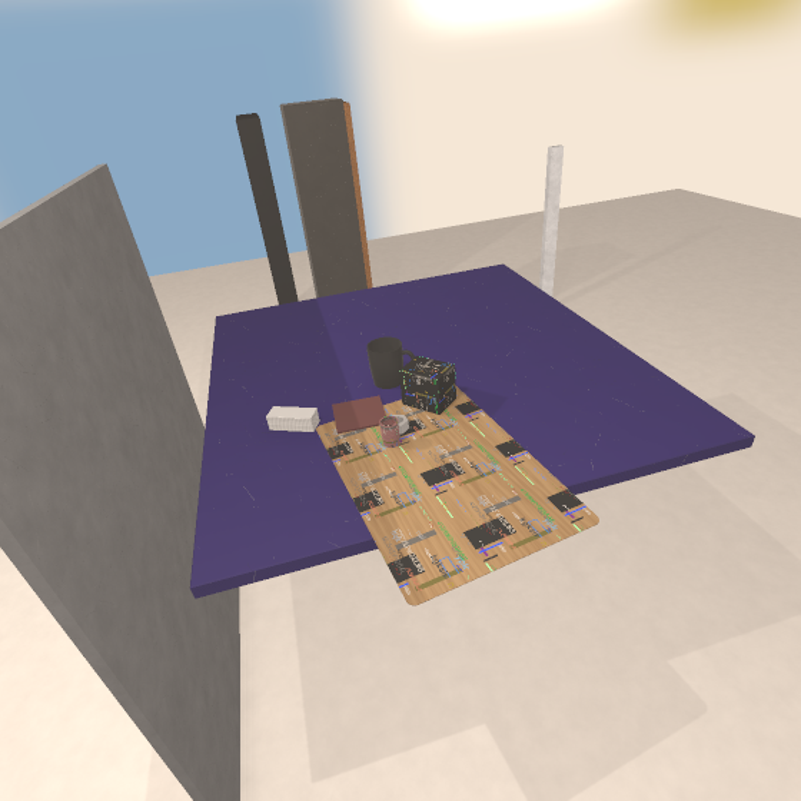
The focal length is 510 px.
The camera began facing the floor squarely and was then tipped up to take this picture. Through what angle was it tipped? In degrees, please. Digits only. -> 57
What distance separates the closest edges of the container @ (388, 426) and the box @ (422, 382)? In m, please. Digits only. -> 0.103
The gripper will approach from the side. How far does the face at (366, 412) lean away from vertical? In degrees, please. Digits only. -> 90
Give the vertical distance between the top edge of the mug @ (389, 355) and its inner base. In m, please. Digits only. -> 0.089
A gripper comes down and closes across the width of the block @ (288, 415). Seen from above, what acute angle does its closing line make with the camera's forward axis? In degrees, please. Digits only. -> 11
